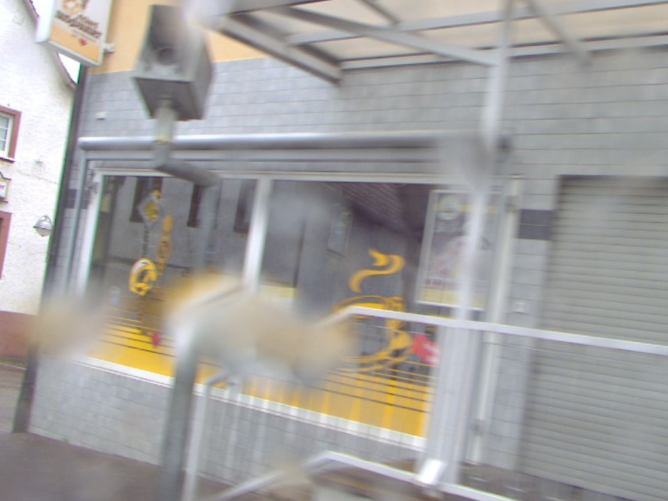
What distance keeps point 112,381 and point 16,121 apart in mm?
13441

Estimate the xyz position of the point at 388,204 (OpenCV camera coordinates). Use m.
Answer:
(0.74, -0.58, 9.05)

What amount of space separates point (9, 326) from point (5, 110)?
517 cm

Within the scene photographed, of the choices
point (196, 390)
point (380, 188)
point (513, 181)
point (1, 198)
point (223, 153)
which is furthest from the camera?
point (1, 198)

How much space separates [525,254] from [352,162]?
5.37ft

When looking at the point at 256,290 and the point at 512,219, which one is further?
the point at 256,290

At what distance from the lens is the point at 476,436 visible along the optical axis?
4615mm

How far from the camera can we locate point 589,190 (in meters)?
4.69

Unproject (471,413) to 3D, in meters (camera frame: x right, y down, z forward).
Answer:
(0.72, 0.81, 3.44)

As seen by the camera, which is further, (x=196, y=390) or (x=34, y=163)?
(x=34, y=163)

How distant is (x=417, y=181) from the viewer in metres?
5.42

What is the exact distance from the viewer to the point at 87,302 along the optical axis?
7731mm

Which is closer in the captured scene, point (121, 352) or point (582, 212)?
point (582, 212)

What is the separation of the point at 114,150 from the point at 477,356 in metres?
5.19

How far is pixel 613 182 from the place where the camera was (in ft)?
15.0

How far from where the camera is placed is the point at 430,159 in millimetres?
5184

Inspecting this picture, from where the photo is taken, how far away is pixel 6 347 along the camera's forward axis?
1821cm

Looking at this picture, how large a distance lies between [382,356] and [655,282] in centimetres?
464

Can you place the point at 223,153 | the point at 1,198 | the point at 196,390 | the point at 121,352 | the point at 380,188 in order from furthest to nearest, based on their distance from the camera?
the point at 1,198 → the point at 121,352 → the point at 223,153 → the point at 380,188 → the point at 196,390

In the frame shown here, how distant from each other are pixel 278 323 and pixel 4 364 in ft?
43.3

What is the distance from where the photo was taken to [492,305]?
15.6 ft

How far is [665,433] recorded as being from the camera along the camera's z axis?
4062mm

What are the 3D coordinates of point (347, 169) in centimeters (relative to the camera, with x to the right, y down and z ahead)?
(13, -65, 584)
